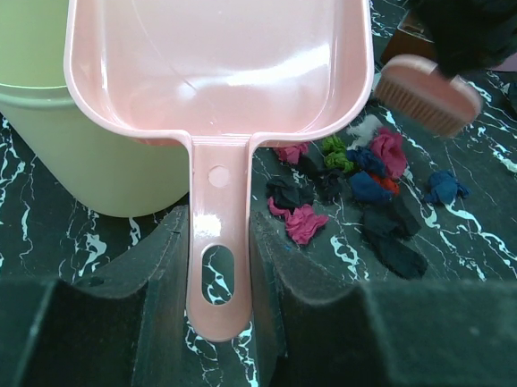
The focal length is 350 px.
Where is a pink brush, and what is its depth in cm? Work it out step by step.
Position in the image: (412, 88)
Endpoints: (384, 69), (473, 119)
Size in the image = sqrt((473 - 384)^2 + (119 - 69)^2) = 102 px
True size: about 11.4 cm
Distance from the camera = focal length * true size / size in the image = 350 * 11.4 / 102 = 39.1 cm
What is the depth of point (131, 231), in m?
0.465
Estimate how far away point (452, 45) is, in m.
0.292
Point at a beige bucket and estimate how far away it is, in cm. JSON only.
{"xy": [7, 36], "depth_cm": 36.8}
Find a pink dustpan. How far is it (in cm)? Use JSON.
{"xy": [225, 56], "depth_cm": 18.2}
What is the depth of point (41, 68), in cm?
41.0
